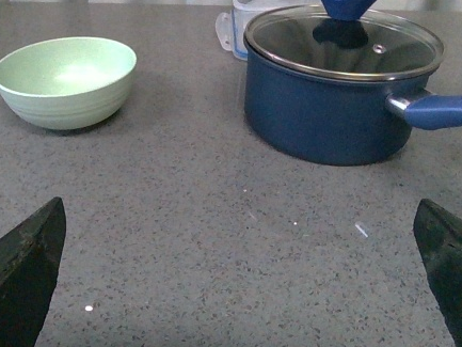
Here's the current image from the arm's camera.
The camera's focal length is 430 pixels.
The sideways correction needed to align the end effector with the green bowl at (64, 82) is 15.3 centimetres left.
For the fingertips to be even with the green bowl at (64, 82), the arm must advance 34.0 centimetres.
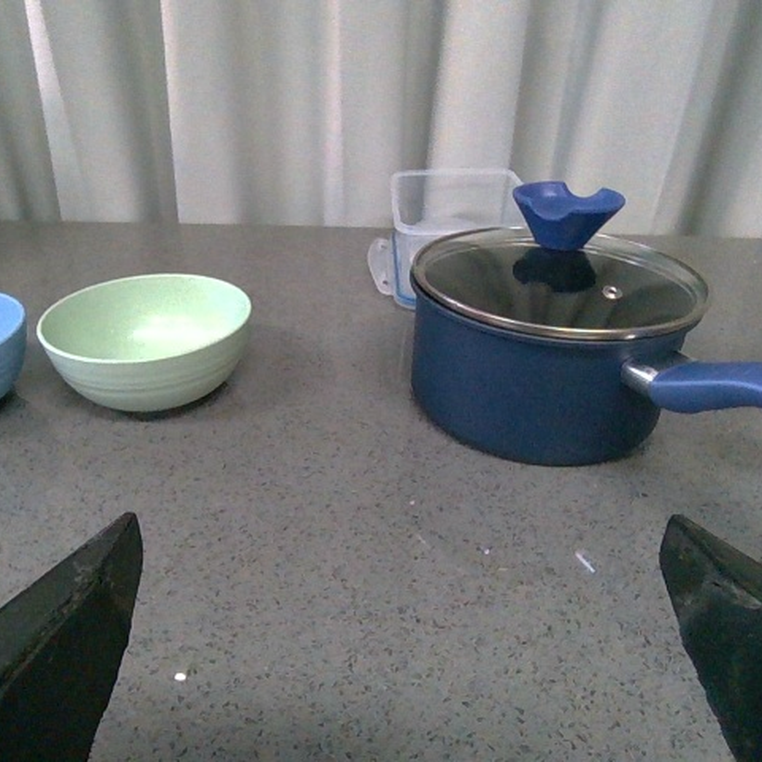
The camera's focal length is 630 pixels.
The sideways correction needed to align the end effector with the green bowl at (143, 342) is 15.2 centimetres left.
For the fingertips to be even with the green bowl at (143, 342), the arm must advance 34.3 centimetres.
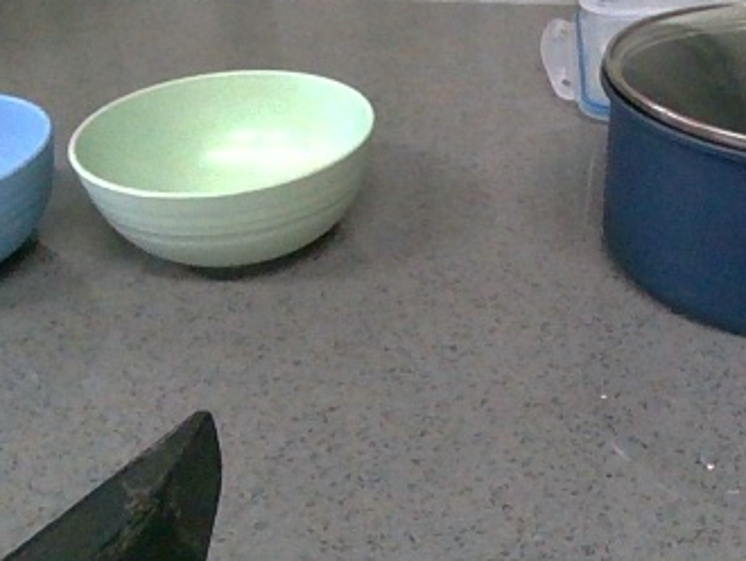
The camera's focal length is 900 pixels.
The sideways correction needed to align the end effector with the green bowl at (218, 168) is 15.3 centimetres left.
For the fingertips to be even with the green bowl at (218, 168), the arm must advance 34.2 centimetres.
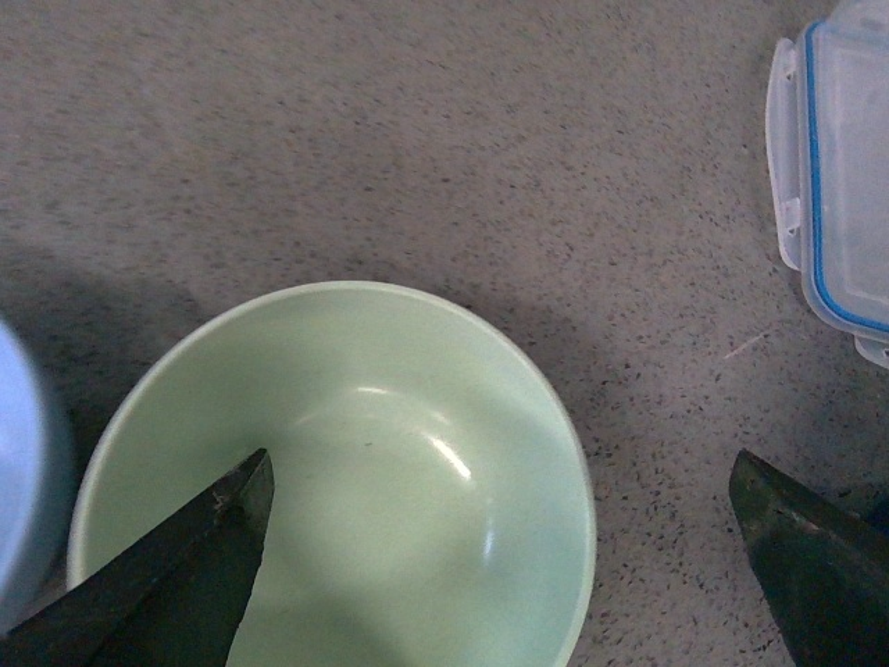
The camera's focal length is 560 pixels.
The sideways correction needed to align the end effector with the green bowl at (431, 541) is 1.3 centimetres left.
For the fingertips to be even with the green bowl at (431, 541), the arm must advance 5.0 centimetres.
